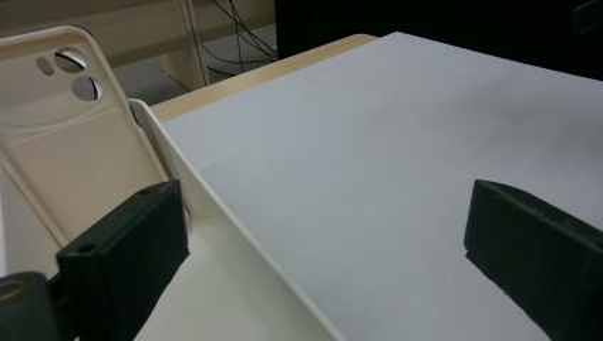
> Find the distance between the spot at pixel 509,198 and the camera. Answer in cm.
7.9
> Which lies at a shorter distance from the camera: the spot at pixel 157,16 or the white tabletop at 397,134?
white tabletop at 397,134
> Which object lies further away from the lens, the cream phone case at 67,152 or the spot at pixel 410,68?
spot at pixel 410,68
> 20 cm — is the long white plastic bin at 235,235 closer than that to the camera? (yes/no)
yes
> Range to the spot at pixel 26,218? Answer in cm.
18.6
